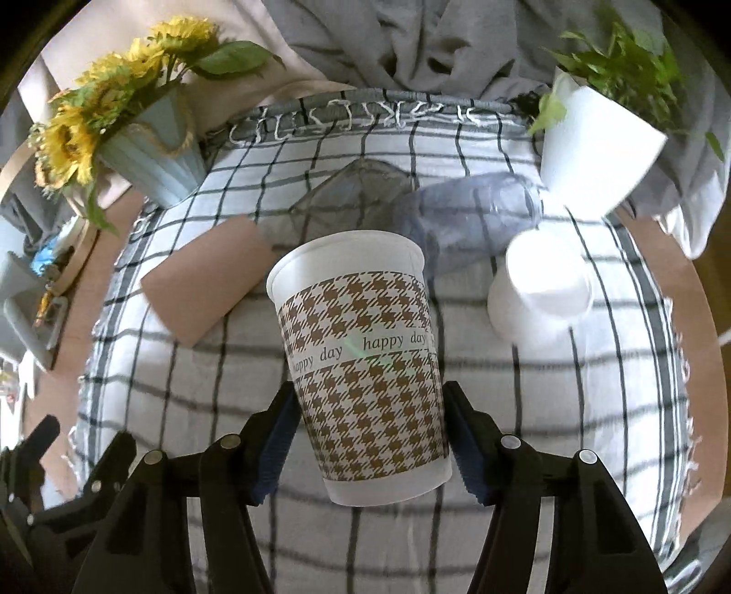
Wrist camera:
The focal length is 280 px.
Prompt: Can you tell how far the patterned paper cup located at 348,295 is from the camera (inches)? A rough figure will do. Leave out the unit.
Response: 3

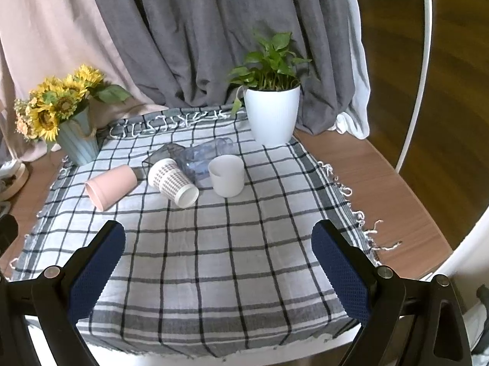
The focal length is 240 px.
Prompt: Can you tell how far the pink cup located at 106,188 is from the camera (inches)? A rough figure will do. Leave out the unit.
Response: 17

